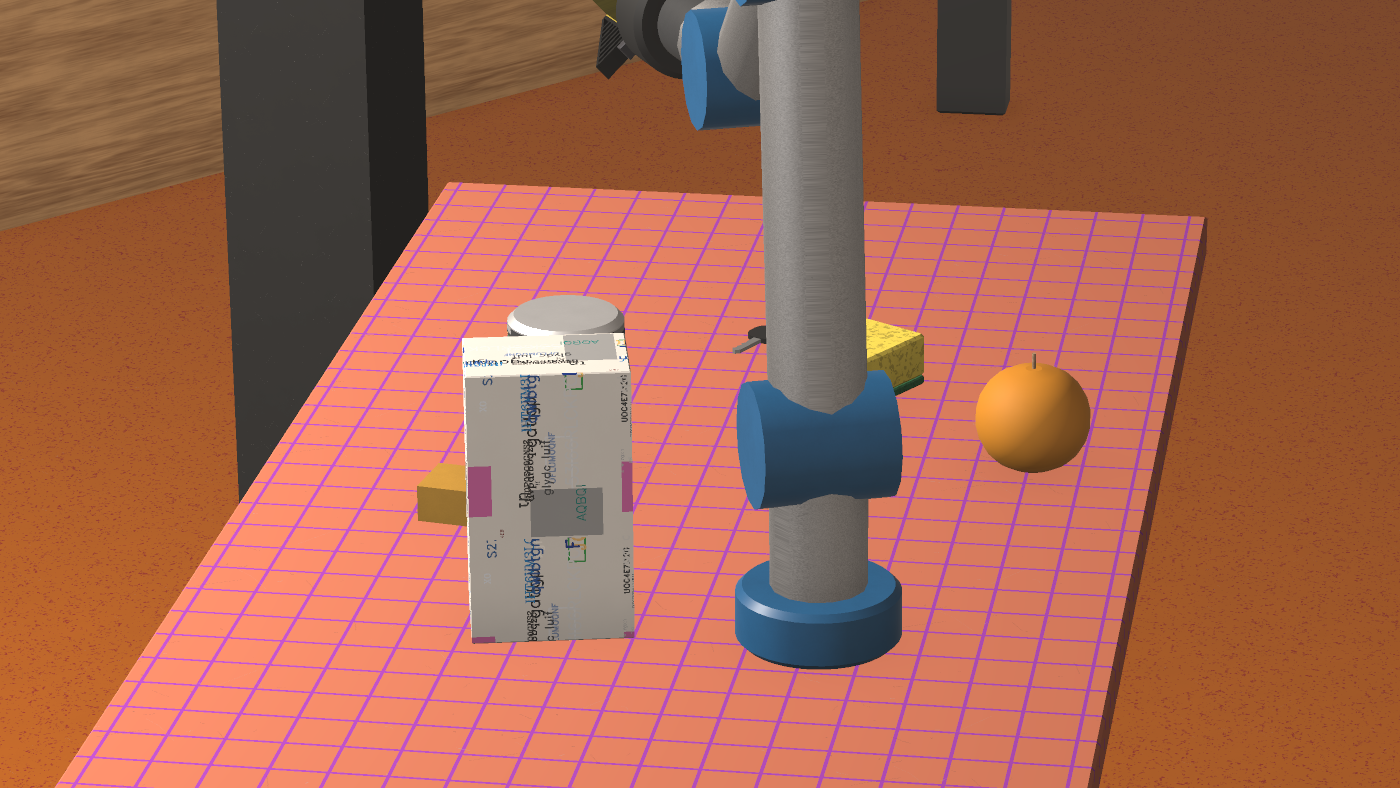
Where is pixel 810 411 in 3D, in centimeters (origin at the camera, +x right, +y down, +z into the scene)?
(6.3, 1.0, 282.0)

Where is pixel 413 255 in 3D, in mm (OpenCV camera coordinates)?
(-205, -99, 3528)

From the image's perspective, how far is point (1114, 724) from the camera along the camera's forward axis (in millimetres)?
4596

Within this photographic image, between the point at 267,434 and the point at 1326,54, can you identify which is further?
the point at 1326,54

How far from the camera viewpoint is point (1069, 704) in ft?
9.223

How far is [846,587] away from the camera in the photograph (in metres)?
2.863

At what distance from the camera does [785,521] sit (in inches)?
112.25

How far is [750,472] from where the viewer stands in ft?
9.362

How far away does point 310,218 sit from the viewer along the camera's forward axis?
15.926ft

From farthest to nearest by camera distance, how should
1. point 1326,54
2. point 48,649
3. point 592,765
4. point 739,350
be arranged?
point 1326,54
point 48,649
point 739,350
point 592,765

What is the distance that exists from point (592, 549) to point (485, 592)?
6.8 cm

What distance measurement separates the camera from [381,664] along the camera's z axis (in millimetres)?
2870

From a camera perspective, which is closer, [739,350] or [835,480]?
[835,480]

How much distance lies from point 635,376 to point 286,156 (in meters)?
1.592

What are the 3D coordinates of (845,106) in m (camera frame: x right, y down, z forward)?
(0.082, -0.162, 2.779)

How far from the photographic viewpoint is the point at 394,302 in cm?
343.8

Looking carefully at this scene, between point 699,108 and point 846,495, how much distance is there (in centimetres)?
31.9

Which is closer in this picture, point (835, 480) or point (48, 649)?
point (835, 480)

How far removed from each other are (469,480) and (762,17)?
0.323 meters

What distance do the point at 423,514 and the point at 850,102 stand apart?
0.453 metres

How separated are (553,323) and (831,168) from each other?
0.352 meters

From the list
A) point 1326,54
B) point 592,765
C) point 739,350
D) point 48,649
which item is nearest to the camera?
point 592,765

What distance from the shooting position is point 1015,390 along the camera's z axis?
3.105m
